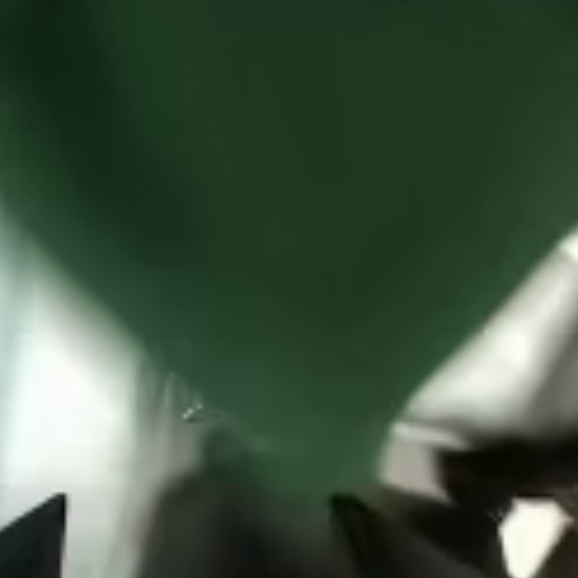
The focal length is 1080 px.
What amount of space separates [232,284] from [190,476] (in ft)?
0.328

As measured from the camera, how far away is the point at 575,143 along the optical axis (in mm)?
360

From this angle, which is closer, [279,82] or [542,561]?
[279,82]

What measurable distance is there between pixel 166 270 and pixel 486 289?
11.2 cm

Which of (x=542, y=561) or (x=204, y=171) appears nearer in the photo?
(x=204, y=171)

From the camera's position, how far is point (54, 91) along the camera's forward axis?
1.144 ft

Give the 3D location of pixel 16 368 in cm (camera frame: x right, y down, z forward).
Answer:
(-10.7, 3.1, 41.7)

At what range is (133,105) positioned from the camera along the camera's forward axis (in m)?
0.352

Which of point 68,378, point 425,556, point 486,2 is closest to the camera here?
point 425,556

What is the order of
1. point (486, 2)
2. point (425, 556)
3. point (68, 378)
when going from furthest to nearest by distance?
point (68, 378) → point (486, 2) → point (425, 556)

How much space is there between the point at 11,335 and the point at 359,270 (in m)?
0.137

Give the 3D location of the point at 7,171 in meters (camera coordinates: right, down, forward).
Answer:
(-0.094, -0.040, 0.356)

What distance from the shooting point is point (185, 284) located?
374mm

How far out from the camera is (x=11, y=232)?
381mm

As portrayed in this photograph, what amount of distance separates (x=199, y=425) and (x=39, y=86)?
0.150 metres

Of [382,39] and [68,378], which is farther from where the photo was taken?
[68,378]

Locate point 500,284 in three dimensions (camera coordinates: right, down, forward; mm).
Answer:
(74, -2, 386)

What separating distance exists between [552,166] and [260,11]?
0.108 meters

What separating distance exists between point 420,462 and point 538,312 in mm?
82

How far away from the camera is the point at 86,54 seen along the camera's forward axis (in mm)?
347

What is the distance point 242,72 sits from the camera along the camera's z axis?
0.344 m

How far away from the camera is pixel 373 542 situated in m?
0.170

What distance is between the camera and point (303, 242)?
0.370 meters
